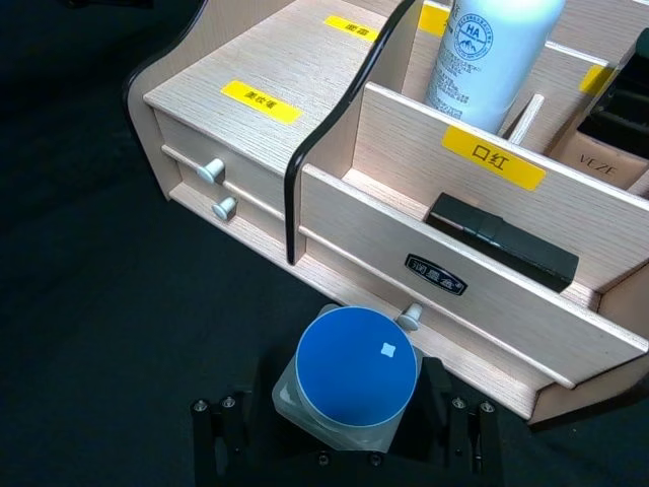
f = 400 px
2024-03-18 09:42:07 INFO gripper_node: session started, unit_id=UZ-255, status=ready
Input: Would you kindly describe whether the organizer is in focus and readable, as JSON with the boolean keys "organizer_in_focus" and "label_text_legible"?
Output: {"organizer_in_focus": true, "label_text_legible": true}
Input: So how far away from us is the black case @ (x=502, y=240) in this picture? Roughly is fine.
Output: 20 cm
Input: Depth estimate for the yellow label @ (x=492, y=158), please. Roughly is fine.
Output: 19 cm
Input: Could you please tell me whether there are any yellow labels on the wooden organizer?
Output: Yes, there are.
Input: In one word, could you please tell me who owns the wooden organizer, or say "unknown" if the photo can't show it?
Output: Unknown
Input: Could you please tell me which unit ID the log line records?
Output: The log line records the unit ID UZ-255.
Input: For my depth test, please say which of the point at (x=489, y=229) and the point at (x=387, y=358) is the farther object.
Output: the point at (x=489, y=229)
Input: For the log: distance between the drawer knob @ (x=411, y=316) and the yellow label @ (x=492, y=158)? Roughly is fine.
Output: 9 cm
